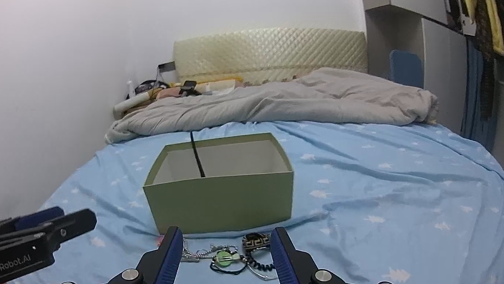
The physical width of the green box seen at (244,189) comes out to 23.5 centimetres.
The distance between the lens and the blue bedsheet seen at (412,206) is 33.9 centimetres.
